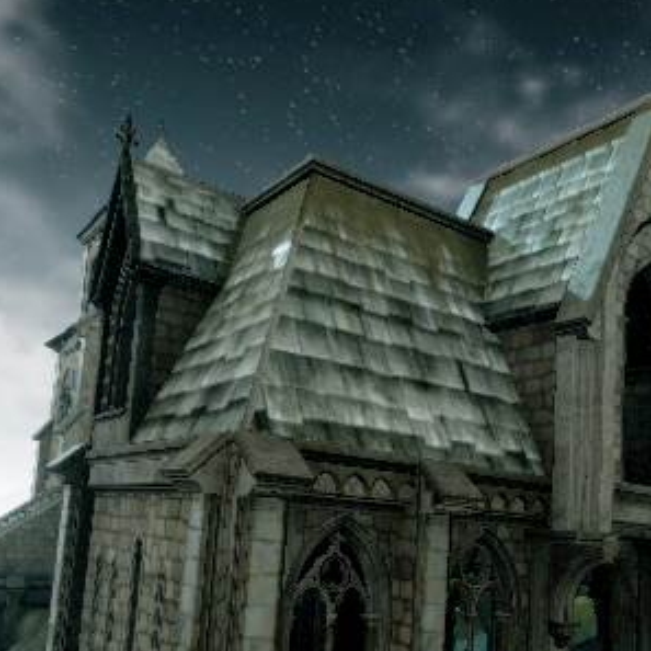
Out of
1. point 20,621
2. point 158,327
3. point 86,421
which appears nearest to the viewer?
point 158,327

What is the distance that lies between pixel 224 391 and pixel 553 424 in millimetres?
6572

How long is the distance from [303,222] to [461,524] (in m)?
6.28

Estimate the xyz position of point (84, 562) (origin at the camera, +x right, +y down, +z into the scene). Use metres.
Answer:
(-5.21, 5.10, 14.34)

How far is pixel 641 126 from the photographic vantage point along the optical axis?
15956mm

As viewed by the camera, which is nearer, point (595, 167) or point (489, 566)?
point (489, 566)

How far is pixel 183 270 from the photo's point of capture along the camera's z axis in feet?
47.0

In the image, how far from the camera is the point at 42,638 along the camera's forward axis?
22841mm

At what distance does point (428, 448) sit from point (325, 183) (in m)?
6.03

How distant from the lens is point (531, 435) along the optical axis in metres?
13.9

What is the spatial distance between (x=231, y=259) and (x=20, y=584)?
1607cm

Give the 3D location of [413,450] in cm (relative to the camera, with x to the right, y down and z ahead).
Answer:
(145, 212, 1156)

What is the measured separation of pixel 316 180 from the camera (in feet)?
48.3

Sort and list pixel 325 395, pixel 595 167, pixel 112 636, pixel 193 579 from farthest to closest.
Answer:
pixel 595 167 > pixel 112 636 > pixel 325 395 > pixel 193 579

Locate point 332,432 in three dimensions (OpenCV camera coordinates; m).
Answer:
(0.09, 1.69, 10.70)

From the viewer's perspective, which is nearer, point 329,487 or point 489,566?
point 329,487

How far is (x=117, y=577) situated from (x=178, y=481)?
4565 millimetres

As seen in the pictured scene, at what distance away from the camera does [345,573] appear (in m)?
10.8

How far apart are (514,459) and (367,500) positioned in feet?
12.2

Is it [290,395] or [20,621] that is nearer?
[290,395]

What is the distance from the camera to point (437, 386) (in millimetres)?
13006

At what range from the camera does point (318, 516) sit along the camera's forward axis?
34.5ft

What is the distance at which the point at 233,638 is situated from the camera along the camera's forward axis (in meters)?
8.67
